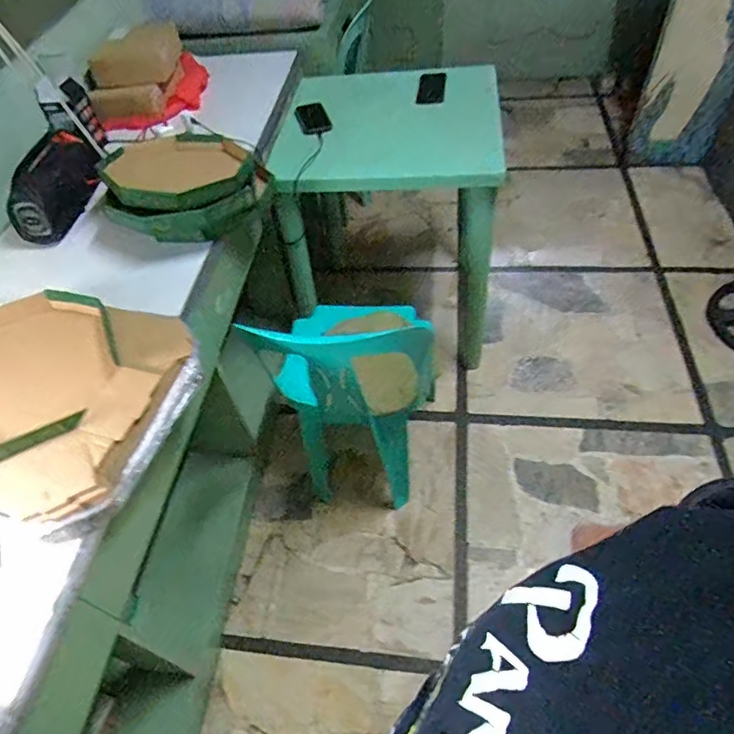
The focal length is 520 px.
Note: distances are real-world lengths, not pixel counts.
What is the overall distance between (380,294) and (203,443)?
3.075 ft

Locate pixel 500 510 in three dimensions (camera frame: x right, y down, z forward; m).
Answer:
(0.365, 0.397, 1.426)

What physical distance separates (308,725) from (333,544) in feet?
1.428

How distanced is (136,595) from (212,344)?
2.082 feet

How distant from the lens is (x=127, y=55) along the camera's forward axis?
59.87 inches

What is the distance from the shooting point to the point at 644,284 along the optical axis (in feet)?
6.021

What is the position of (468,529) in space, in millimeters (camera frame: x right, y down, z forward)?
(275, 443, 1401)

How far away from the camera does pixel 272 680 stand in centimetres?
120.6

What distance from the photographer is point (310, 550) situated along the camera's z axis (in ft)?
4.637

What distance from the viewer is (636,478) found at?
4.715 feet

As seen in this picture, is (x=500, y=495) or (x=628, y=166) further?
(x=628, y=166)

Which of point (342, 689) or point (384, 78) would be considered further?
point (384, 78)

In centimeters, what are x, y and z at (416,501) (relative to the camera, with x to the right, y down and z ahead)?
(13.8, 38.5, 146.5)

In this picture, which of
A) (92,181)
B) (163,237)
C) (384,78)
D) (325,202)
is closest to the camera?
(163,237)

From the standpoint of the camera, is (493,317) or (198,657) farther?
(493,317)

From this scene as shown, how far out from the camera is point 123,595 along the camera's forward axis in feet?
3.913

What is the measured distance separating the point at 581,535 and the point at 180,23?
7.199 ft

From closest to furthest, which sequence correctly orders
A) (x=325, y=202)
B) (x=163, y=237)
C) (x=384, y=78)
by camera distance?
(x=163, y=237), (x=384, y=78), (x=325, y=202)

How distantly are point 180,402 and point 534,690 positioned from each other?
0.712 m

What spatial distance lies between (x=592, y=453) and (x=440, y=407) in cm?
45.8

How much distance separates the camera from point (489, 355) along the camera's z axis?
5.854 feet

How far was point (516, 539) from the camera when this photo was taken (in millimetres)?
1363

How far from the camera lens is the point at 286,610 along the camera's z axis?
1.292m
